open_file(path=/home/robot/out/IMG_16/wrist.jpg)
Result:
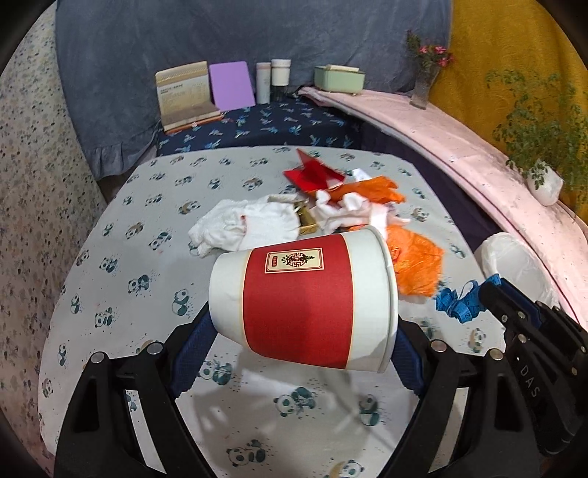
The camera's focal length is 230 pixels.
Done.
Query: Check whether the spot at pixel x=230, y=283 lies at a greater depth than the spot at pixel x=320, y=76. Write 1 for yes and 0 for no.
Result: 0
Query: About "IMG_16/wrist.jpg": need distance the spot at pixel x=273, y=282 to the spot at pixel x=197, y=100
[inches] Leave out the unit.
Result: 35.3
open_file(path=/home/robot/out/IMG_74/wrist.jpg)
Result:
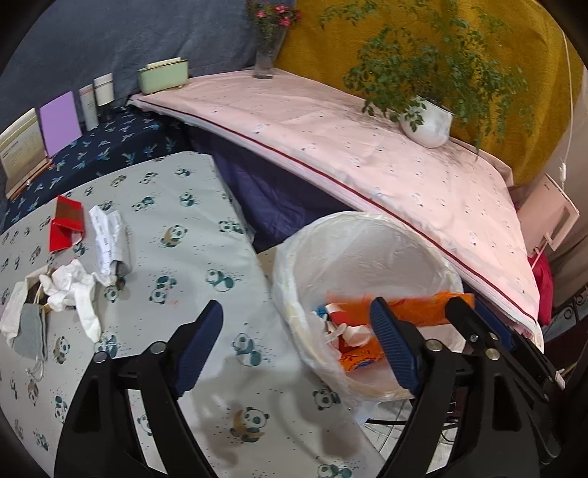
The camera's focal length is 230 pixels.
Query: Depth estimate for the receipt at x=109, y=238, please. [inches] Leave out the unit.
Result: 8.2
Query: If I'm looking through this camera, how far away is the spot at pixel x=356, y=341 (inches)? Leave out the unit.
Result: 14.8
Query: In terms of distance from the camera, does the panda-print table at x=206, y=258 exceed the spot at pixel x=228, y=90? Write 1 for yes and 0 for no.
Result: 0
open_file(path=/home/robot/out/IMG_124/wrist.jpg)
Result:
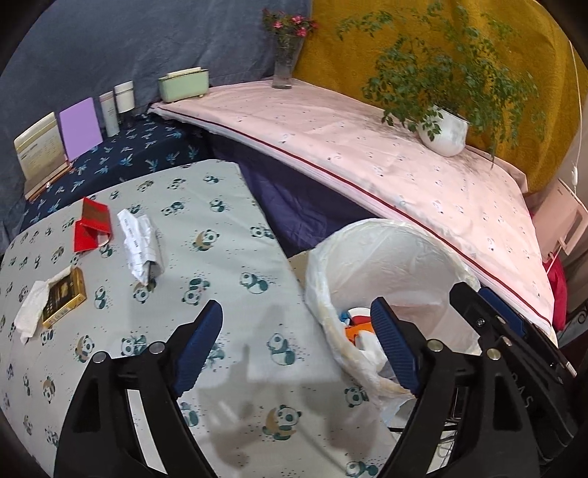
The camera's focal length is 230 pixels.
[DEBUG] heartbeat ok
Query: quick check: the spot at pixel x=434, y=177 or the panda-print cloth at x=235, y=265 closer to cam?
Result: panda-print cloth at x=235, y=265
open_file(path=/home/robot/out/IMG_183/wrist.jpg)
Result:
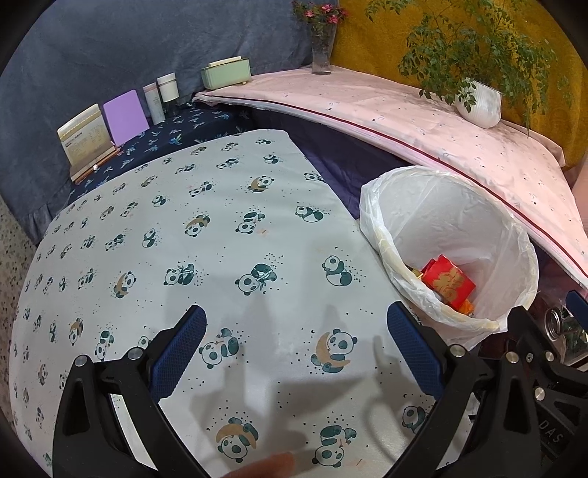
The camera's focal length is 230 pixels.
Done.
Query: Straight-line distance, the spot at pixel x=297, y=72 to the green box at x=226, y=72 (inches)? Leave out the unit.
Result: 15.2
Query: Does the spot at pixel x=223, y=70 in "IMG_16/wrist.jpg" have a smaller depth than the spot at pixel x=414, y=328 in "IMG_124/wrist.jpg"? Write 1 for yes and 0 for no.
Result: 0
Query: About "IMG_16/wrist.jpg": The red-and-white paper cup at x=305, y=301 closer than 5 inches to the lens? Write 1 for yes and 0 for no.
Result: 1
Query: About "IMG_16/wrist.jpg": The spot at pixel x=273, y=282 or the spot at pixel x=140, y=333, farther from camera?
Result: spot at pixel x=140, y=333
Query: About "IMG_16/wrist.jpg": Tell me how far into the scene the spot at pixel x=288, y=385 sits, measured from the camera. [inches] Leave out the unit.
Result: 7.0
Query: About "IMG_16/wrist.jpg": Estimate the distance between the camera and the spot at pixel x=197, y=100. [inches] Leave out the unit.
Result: 27.4
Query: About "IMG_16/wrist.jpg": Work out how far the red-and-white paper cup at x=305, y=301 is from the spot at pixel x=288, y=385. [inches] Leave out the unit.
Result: 5.4
